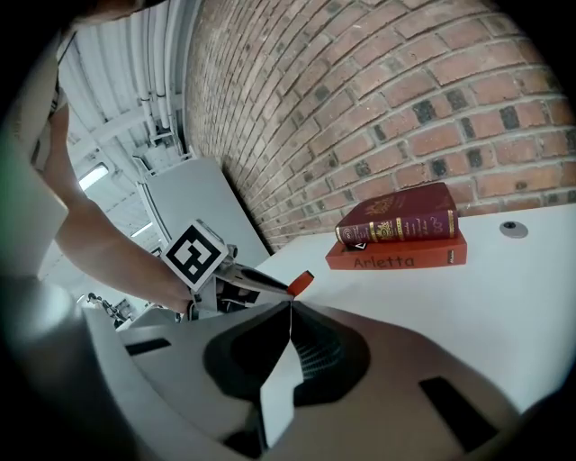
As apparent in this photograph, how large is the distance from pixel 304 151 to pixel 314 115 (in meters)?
0.12

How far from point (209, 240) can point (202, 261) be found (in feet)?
0.08

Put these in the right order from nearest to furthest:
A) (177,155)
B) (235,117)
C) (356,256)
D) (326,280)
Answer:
(356,256), (326,280), (235,117), (177,155)

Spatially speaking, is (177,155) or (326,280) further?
(177,155)

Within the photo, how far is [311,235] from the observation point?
0.61 meters

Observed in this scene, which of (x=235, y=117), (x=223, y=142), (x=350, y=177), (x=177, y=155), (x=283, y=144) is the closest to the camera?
(x=350, y=177)

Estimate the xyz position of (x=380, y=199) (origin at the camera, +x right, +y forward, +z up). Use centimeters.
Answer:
(22.2, 29.8, 8.9)

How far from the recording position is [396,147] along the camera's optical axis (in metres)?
0.23

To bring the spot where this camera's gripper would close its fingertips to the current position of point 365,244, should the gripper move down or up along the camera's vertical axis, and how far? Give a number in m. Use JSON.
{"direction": "up", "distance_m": 0.035}

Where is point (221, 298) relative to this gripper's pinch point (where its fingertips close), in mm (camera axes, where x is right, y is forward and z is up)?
(-90, 62, -36)

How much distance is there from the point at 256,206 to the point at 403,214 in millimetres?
852

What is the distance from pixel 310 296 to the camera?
258mm

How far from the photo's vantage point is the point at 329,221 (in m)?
0.51

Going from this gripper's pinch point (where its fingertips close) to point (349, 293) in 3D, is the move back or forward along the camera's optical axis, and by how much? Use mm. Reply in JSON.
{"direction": "forward", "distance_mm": 106}

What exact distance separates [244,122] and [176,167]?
21.89 inches

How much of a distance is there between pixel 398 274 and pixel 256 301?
22.7 centimetres

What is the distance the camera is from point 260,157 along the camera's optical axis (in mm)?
589

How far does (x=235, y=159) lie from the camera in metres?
0.78

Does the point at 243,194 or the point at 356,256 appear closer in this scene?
the point at 356,256

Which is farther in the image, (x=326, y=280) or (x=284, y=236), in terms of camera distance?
(x=284, y=236)

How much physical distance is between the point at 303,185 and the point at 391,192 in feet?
1.00

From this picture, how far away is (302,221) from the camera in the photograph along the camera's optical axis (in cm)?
62.8

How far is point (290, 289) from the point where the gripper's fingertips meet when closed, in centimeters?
11.7

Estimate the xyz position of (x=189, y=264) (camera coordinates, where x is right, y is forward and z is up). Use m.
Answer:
(-0.119, 0.136, -0.034)

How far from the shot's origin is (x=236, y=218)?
0.90 m

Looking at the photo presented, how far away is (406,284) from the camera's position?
161 millimetres

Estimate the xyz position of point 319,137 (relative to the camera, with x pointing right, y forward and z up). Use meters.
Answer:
(0.086, 0.347, 0.289)
